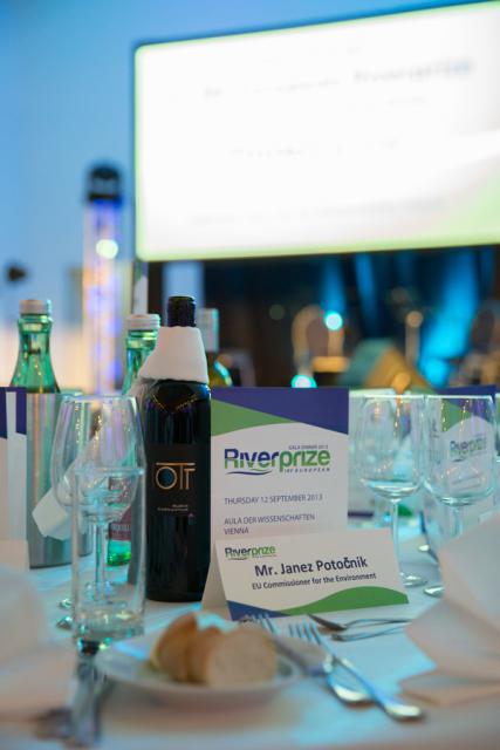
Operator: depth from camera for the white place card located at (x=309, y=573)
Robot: The white place card located at (x=309, y=573) sits about 1.322 metres away.
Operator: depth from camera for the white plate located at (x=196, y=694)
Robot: The white plate located at (x=196, y=694) sits about 1.011 metres away.
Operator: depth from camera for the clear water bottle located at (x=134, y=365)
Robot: The clear water bottle located at (x=134, y=365) sits about 1.551 metres away.
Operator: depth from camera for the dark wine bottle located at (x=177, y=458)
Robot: The dark wine bottle located at (x=177, y=458) sits about 1.336 metres away.
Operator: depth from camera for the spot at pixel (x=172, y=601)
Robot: The spot at pixel (x=172, y=601) sits about 1.349 metres away.
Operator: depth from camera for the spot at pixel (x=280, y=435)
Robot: The spot at pixel (x=280, y=435) sits about 1.382 metres away.
